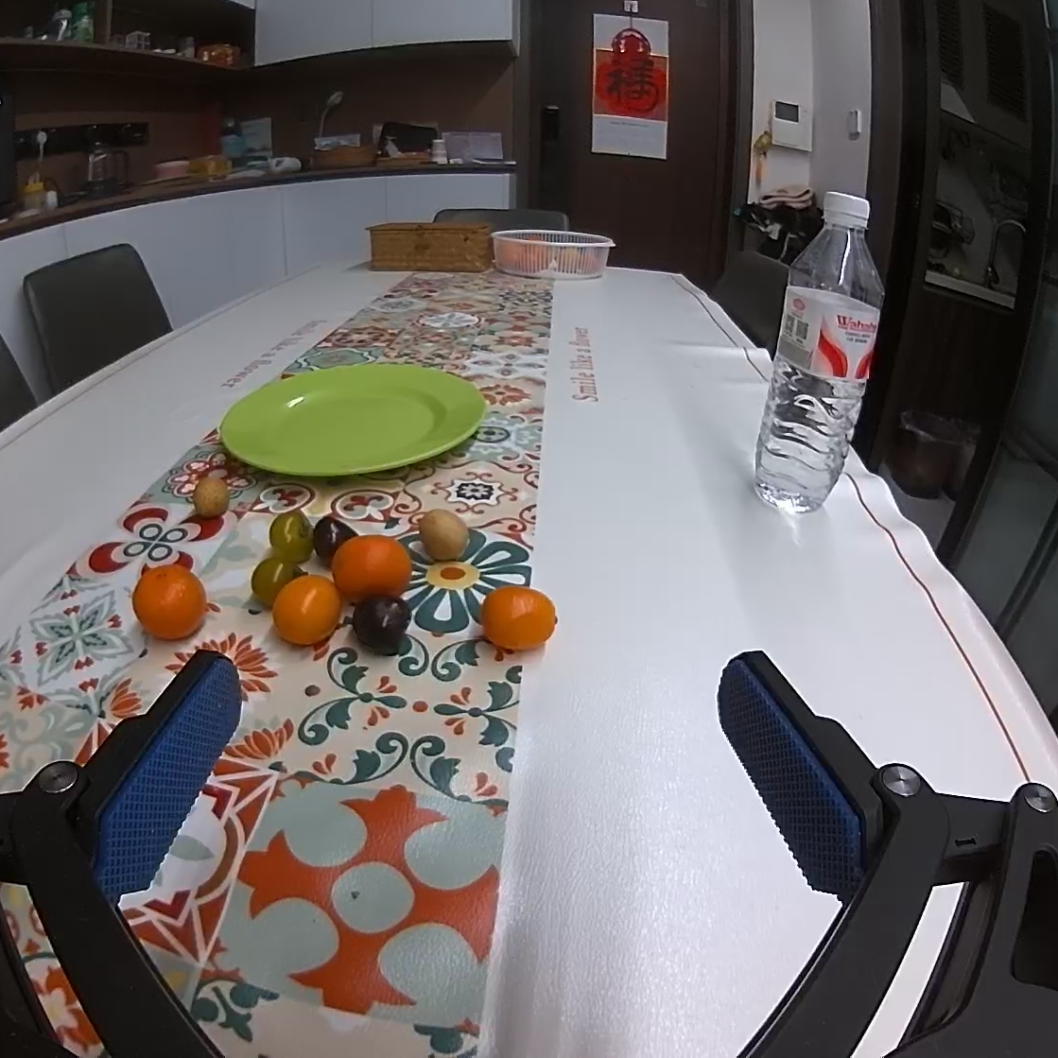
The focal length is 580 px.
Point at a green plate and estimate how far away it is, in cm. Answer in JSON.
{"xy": [374, 415], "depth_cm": 49.4}
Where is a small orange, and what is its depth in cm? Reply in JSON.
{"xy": [516, 615], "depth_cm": 25.8}
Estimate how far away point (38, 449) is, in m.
0.459
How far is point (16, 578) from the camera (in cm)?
29.3
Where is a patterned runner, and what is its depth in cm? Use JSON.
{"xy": [317, 910], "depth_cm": 15.3}
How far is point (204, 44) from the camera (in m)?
1.685
